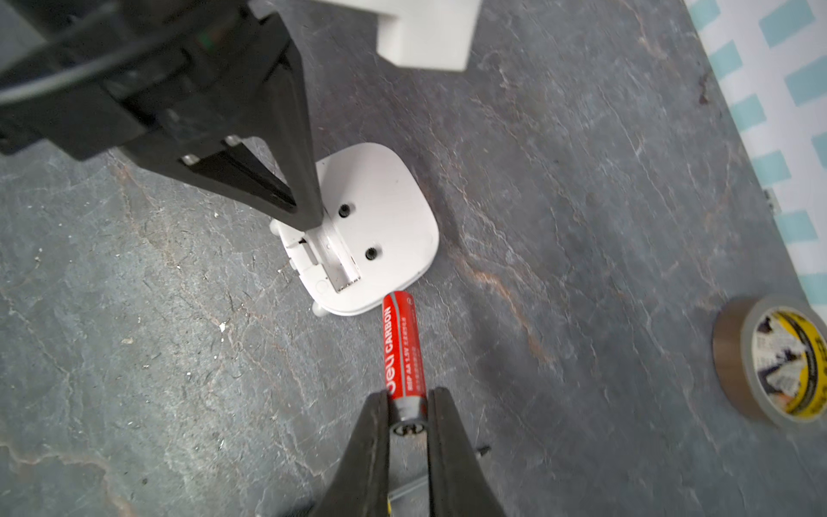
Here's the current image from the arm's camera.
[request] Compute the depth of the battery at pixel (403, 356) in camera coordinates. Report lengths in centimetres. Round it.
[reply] The battery at pixel (403, 356) sits about 10 centimetres away.
